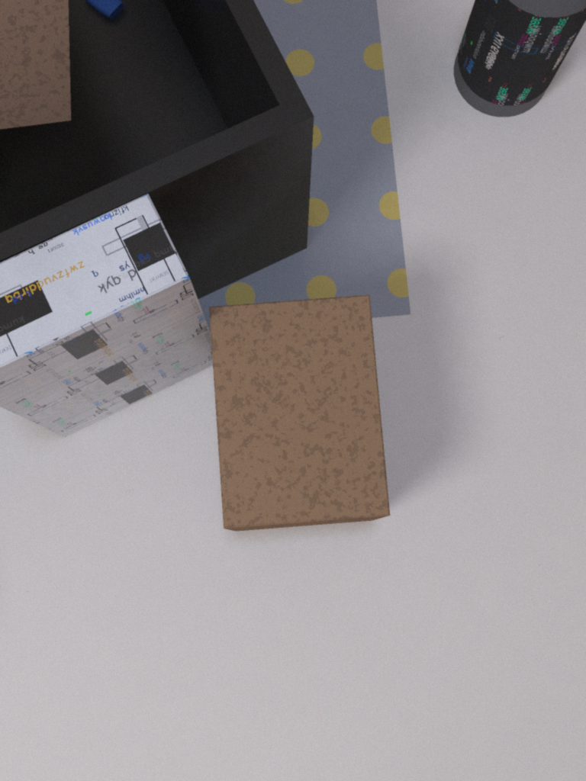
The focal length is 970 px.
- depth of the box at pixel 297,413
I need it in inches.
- About 17.0 inches.
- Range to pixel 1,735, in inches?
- Approximately 19.8 inches.
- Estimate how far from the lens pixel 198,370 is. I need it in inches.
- Approximately 20.7 inches.
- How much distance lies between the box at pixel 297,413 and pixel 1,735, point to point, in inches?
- Roughly 9.4 inches.
